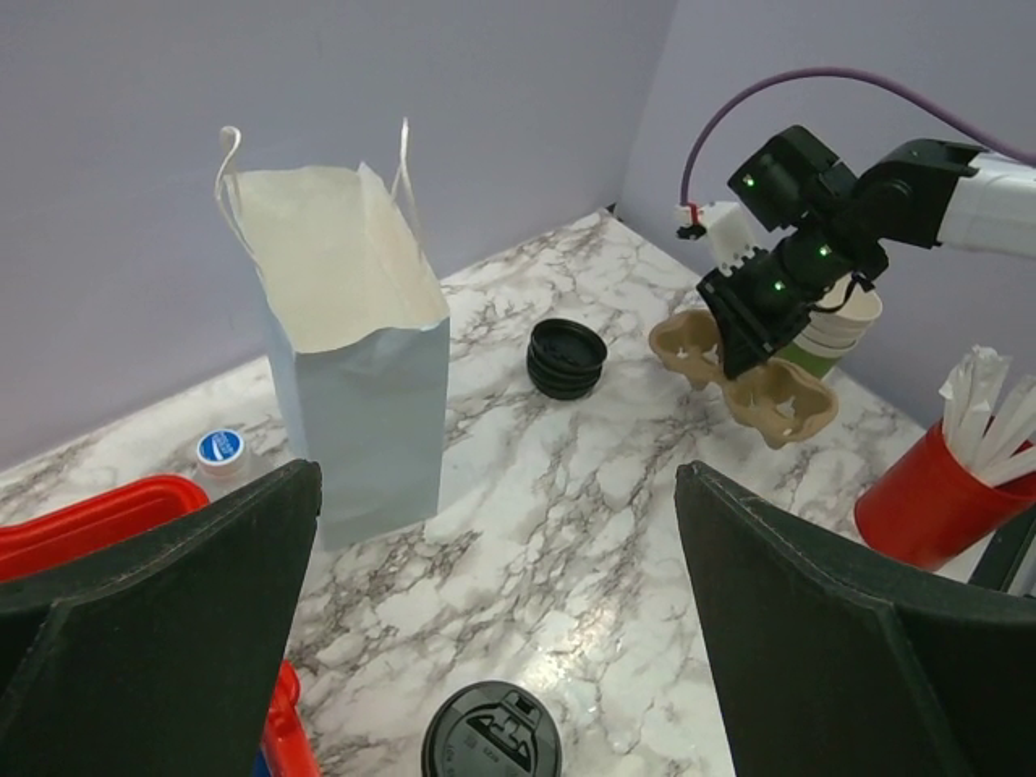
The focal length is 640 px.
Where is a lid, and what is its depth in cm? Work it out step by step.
Position in the image: (494, 729)
Edge pixels: (428, 729), (556, 729)
Apparent size = 556 − 428 = 128 px
Physical size ≈ 8.2 cm
Depth = focal length × physical size / apparent size = 640 × 8.2 / 128 = 41.0 cm
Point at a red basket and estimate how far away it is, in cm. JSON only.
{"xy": [88, 526], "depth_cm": 33.7}
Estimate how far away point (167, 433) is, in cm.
65.2
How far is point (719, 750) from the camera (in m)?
0.531
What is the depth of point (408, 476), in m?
0.559
